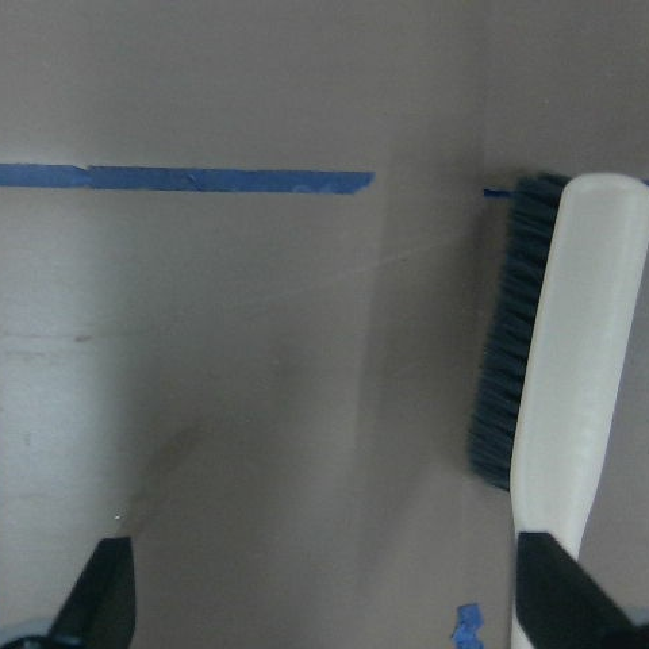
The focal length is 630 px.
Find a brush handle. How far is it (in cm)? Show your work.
Pixel: (599, 244)
Opposite edges: (531, 352), (621, 371)
Span in the image = sqrt((621 - 531)^2 + (371 - 352)^2) = 92 px
True span: about 3.6 cm
Distance = focal length * true span / span in the image = 630 * 3.6 / 92 = 24.7 cm
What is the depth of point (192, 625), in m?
0.316
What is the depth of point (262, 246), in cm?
29.2
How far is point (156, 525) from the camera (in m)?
0.308
